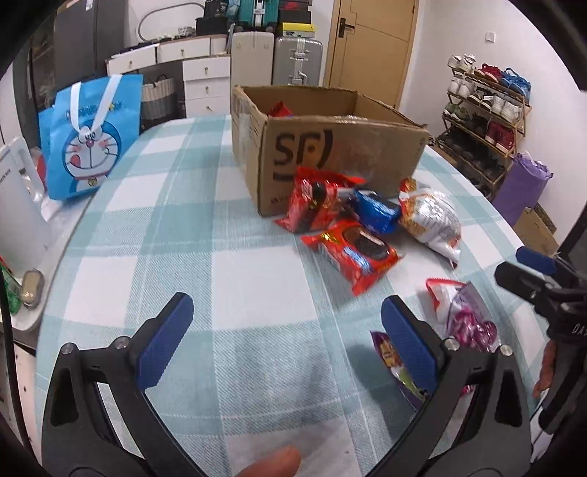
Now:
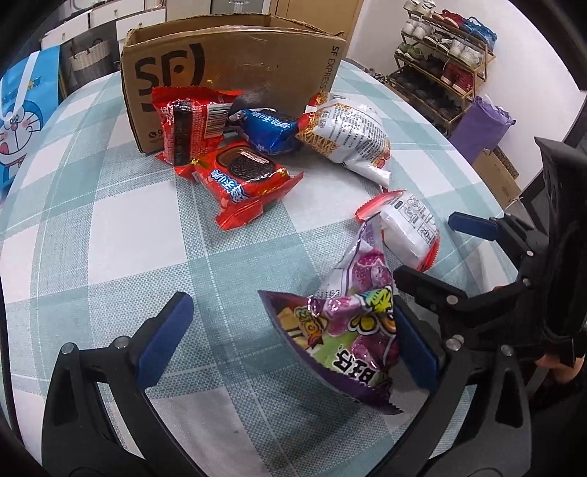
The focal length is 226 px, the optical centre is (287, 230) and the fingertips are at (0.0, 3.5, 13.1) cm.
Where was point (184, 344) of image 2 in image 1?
[315, 384]
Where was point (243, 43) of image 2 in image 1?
[361, 134]
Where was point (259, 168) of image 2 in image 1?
[378, 249]
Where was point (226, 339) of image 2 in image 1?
[349, 380]
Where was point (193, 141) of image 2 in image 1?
[318, 215]
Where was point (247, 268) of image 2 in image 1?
[366, 327]
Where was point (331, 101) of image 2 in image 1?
[420, 190]
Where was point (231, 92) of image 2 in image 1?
[353, 179]
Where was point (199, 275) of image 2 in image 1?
[328, 330]
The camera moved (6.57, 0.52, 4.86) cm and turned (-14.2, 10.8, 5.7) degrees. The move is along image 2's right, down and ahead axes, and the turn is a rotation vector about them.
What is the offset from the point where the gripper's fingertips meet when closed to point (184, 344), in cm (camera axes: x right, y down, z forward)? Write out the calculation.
Same point in image 1: (315, 384)
Lens distortion: too large to triangulate
Depth ≈ 11.8 cm
Right of the camera ≈ -6.5 cm
Down from the camera ≈ 7.2 cm
Offset = (right, down, depth) - fingertips = (-6.5, 7.2, 11.8) - (0.0, 3.5, 13.1) = (-6.5, 3.7, -1.3) cm
Is that point where the fingertips would close? no
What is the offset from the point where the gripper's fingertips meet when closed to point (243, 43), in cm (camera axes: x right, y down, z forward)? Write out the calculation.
Same point in image 1: (361, 134)
Lens distortion: too large to triangulate
Depth ≈ 14.5 cm
Right of the camera ≈ -3.8 cm
Down from the camera ≈ -16.3 cm
Offset = (right, down, depth) - fingertips = (-3.8, -16.3, 14.5) - (0.0, 3.5, 13.1) = (-3.8, -19.8, 1.4) cm
Is that point where the fingertips would close? no
